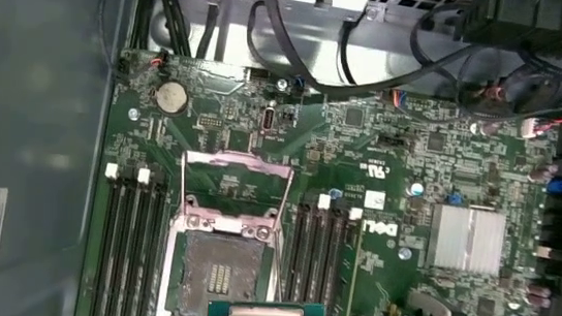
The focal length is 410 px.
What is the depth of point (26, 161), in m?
0.181
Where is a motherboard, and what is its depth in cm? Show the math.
Position in the image: (249, 189)
Endpoints: (91, 218), (533, 277)
Size in the image = √((533 − 91)² + (277 − 218)²) = 446 px
Real size ≈ 30.3 cm
Depth = focal length × real size ÷ size in the image = 410 × 30.3 ÷ 446 = 27.9 cm
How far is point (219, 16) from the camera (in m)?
0.290
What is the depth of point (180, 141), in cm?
27.4
